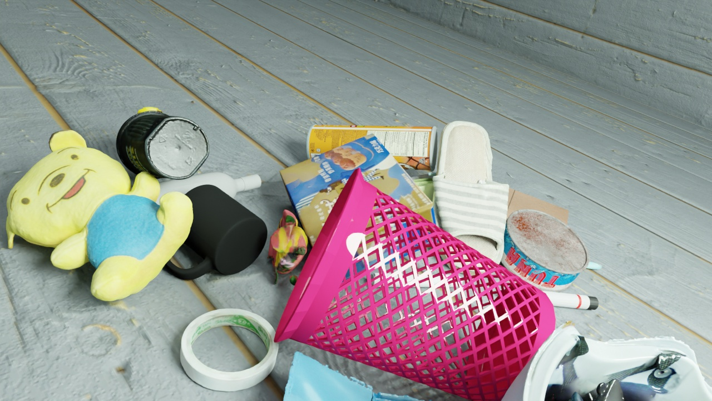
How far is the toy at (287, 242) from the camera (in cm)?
62.3
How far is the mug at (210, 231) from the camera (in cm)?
60.9
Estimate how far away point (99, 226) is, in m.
0.525
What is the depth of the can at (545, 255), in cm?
76.8
